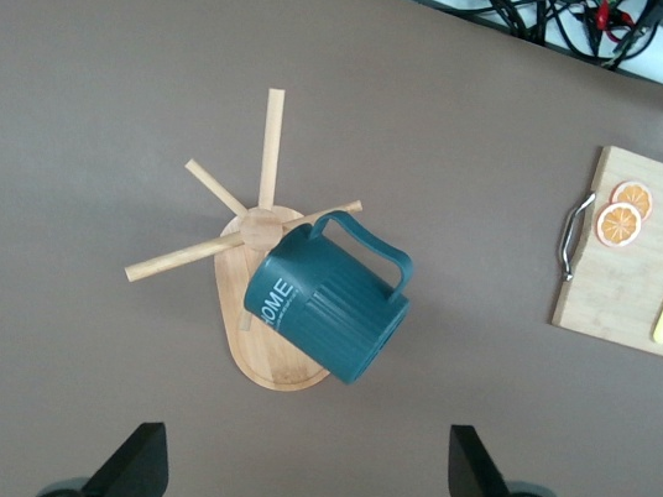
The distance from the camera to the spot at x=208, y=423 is 0.56 m.
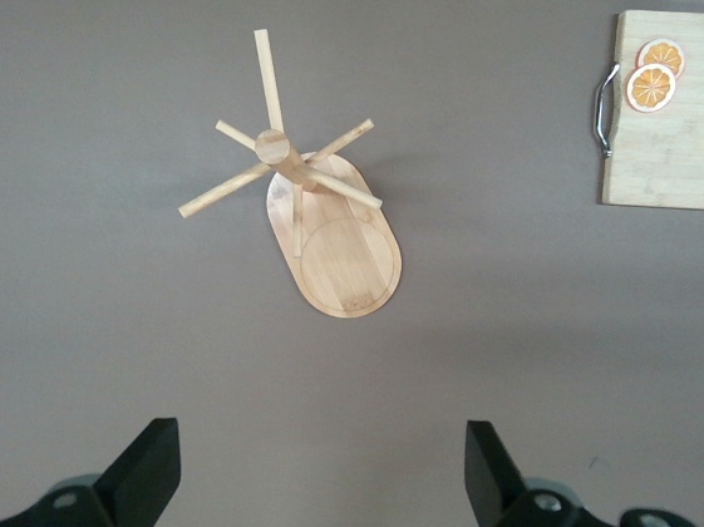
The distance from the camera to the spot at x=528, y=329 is 0.64 m.
